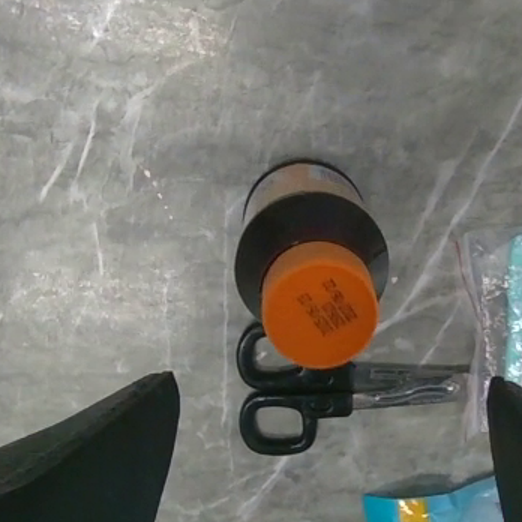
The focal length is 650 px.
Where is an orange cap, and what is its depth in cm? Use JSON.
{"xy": [320, 311], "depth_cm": 15.6}
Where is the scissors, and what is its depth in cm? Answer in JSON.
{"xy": [324, 393], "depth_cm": 27.1}
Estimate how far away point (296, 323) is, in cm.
15.7
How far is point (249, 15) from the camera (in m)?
0.22
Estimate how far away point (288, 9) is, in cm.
21.9
